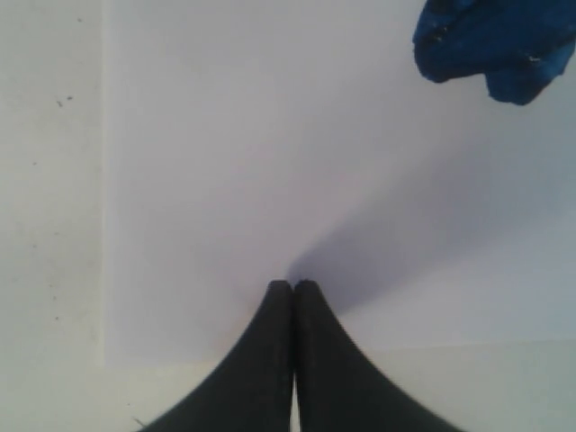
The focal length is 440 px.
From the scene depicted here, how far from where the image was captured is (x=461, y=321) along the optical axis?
0.144 meters

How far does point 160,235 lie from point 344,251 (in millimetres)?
52

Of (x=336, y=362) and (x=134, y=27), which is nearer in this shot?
(x=336, y=362)

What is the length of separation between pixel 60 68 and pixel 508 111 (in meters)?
0.120

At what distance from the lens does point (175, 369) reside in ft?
0.411

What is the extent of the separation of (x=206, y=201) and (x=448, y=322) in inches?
3.41

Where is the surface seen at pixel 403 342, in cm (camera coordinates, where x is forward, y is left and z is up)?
(14.0, -3.7, -4.6)

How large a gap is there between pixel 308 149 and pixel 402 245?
4.2cm

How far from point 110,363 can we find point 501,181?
4.89 inches

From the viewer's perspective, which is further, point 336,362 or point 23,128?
point 23,128

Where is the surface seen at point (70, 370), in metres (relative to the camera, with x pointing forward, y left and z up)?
(0.118, 0.057, -0.046)

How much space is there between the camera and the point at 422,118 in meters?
0.126

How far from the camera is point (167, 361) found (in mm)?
124

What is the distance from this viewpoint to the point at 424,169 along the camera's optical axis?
129 millimetres

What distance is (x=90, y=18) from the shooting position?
10.1 centimetres

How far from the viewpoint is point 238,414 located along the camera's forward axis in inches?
2.45

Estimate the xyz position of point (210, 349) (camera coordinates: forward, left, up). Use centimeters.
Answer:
(12.6, 2.2, -4.4)

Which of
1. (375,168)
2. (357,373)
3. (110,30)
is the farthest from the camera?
(375,168)

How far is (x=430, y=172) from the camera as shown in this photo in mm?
130

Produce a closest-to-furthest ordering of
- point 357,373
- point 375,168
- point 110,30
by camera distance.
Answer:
point 357,373 < point 110,30 < point 375,168

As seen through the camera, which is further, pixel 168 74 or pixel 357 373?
pixel 168 74

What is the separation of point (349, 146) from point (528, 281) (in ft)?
0.257

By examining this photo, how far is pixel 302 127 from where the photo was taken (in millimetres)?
118
